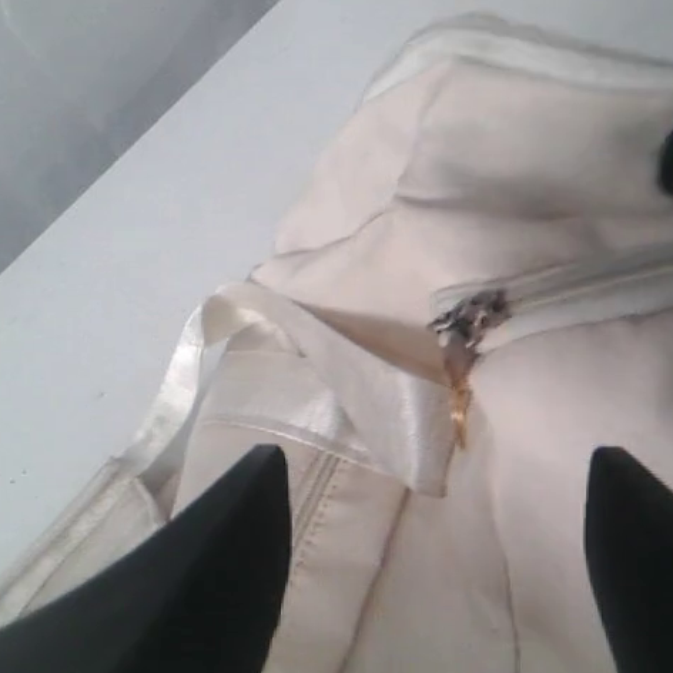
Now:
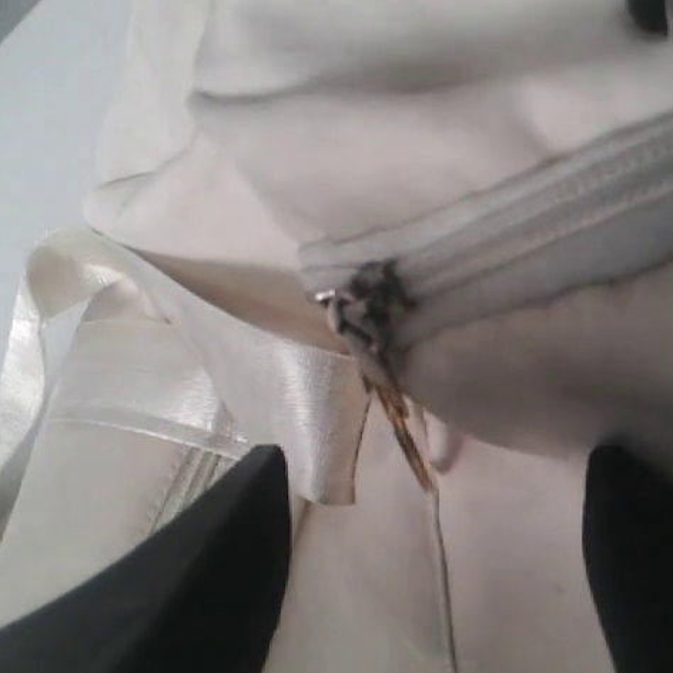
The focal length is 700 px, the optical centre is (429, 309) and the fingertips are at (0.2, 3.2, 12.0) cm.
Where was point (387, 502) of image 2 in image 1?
[469, 495]
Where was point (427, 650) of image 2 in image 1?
[490, 599]
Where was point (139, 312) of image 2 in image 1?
[275, 347]
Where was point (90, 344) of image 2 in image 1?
[237, 367]
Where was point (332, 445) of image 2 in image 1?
[432, 451]
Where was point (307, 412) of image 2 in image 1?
[416, 426]
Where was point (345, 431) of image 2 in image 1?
[442, 441]
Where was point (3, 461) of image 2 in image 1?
[157, 453]
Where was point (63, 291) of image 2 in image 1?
[219, 326]
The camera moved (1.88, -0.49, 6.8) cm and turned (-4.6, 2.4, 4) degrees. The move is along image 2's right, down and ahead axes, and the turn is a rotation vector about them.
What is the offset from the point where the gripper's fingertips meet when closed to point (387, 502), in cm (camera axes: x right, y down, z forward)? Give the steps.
In image 1: (469, 495)
Lens distortion: small
With the camera's turn undone = (469, 495) rotated by (4.6, -2.4, -4) degrees = (450, 434)
Disparity in y = 434 - 502 = -68 px
Pixels from centre = 434 - 309 = 125 px
Depth = (focal length × move down - pixels from centre × move ahead) / disparity = (700 × (-0.49) - 125 × 6.8) / (-68) = (-343 - 850) / (-68) = -1193 / (-68) = 17.5 cm
Right of the camera = (x - centre x) × depth / focal length = (387 - 429) × 17.5 / 700 = -1.1 cm
Down from the camera = (y - centre y) × depth / focal length = (502 - 309) × 17.5 / 700 = 4.8 cm
Offset = (right, down, depth) - fingertips = (-1.1, 4.8, 17.5) - (0.2, 3.2, 12.0) = (-1.3, 1.6, 5.5) cm
Would the fingertips close on that exact spot? no
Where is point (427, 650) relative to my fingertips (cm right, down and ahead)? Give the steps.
In image 1: (490, 599)
Lens distortion: small
With the camera's turn undone = (490, 599) rotated by (4.6, -2.4, -4) degrees = (477, 531)
Disparity in y = 531 - 650 = -119 px
Pixels from centre = 531 - 309 = 222 px
Depth = (focal length × move down - pixels from centre × move ahead) / disparity = (700 × (-0.49) - 222 × 6.8) / (-119) = (-343 - 1509.6) / (-119) = -1852.6 / (-119) = 15.6 cm
Right of the camera = (x - centre x) × depth / focal length = (427 - 429) × 15.6 / 700 = 0.0 cm
Down from the camera = (y - centre y) × depth / focal length = (650 - 309) × 15.6 / 700 = 7.6 cm
Offset = (right, down, depth) - fingertips = (0.0, 7.6, 15.6) - (0.2, 3.2, 12.0) = (-0.2, 4.4, 3.6) cm
Would the fingertips close on that exact spot? no
